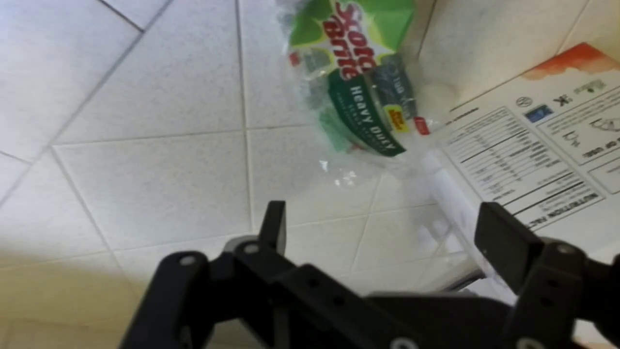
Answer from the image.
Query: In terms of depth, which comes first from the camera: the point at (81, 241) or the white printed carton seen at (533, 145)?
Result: The white printed carton seen at (533, 145).
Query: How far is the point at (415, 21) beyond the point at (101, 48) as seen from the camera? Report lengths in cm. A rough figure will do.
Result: About 3 centimeters.
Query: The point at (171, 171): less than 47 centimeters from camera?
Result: Yep.
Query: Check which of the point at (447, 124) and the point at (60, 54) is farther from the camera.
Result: The point at (447, 124).
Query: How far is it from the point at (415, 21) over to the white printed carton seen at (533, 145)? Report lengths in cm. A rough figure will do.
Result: About 10 centimeters.
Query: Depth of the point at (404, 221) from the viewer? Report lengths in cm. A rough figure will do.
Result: About 35 centimeters.
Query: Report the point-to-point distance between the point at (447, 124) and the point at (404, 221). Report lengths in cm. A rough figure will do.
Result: About 13 centimeters.
